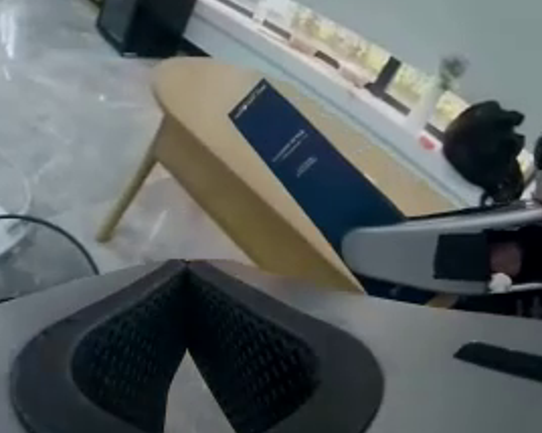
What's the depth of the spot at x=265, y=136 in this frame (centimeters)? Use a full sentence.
The spot at x=265, y=136 is at a depth of 21.1 cm.
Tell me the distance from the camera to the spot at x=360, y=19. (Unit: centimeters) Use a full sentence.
The distance between the camera and the spot at x=360, y=19 comes out to 142.7 cm.
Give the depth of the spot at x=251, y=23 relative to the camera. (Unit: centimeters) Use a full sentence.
The spot at x=251, y=23 has a depth from the camera of 162.5 cm.
